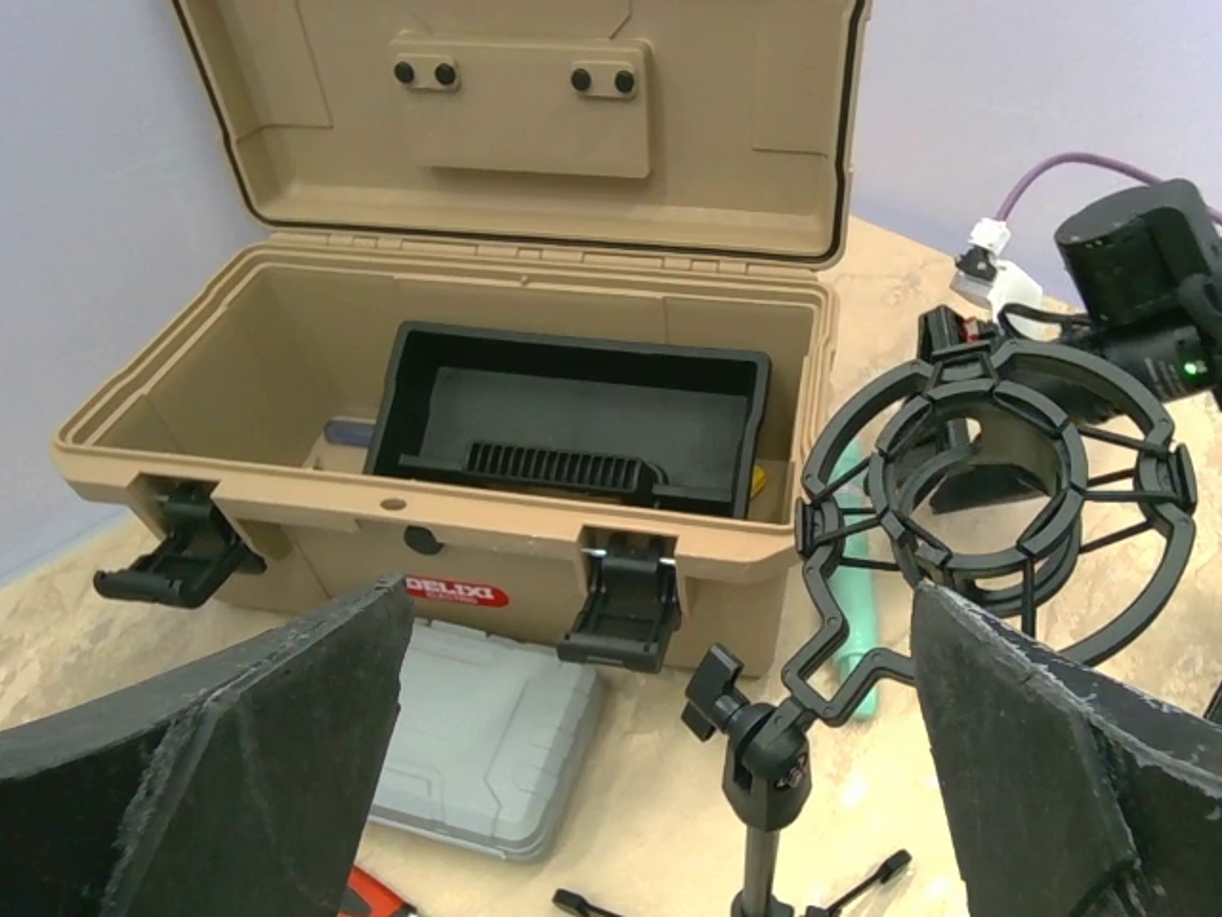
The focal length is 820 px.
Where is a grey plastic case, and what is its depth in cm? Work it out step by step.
Pixel: (499, 705)
Opposite edges: (461, 845), (512, 641)
Size in the image = √((512 - 461)² + (845 - 641)²) = 210 px
True size ≈ 11.9 cm
Distance = focal length × true size / size in the image = 820 × 11.9 / 210 = 46.5 cm
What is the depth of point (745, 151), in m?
0.550
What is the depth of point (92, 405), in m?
0.497
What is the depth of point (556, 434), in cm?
62.3
